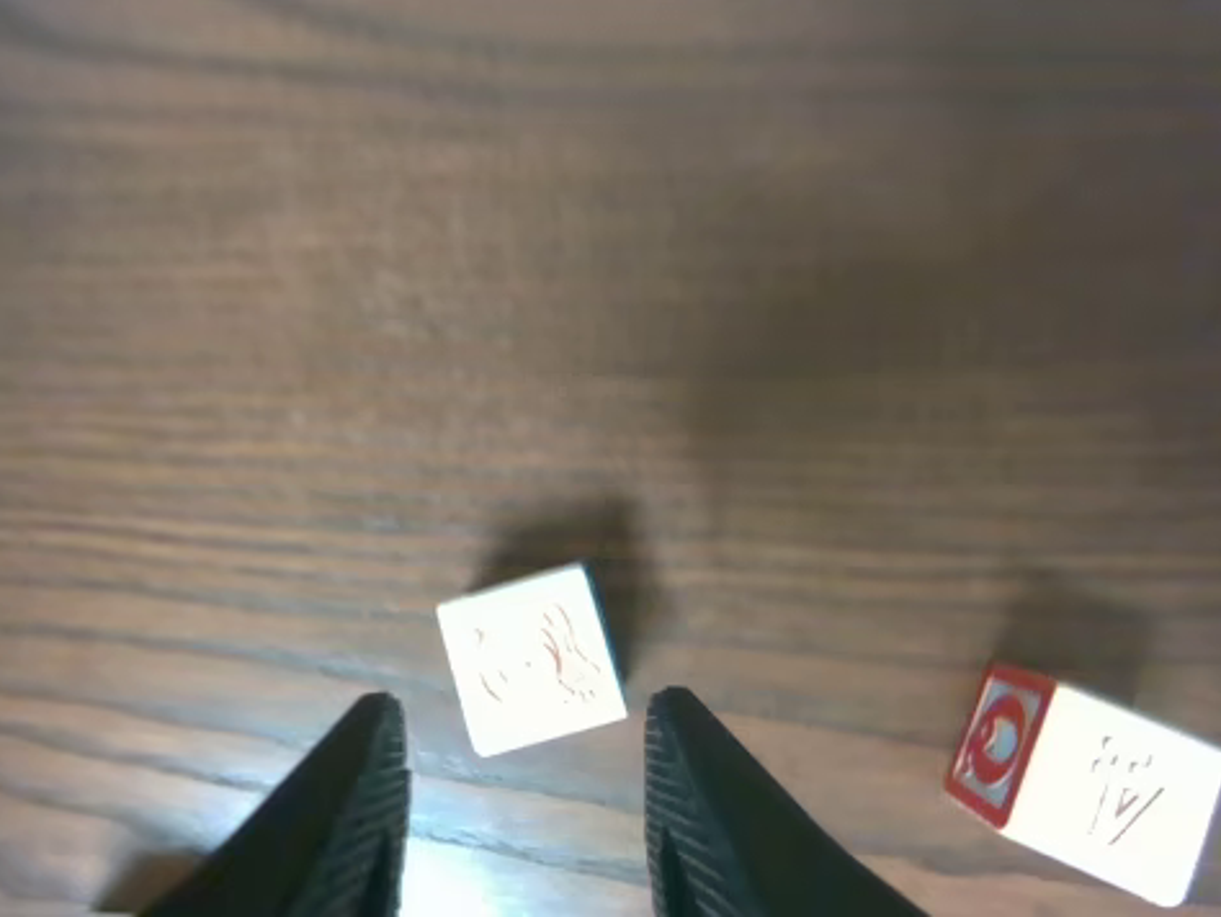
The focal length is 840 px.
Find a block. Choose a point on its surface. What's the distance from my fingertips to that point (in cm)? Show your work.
Where the fingertips would meet: at (513, 755), depth ≈ 9.5 cm
Block: at (1093, 784), depth ≈ 14.9 cm
Forward = object depth − fingertip depth = 14.9 − 9.5 = 5.4 cm
Right of the fingertips ≈ 10.4 cm
Down from the fingertips ≈ 2.6 cm
Straight-line distance = √(forward² + right² + down²) = √(5.4² + 10.4² + 2.6²) = 12.0 cm
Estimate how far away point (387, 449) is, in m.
0.203
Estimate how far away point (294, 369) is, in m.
0.209
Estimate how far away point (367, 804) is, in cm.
8.6
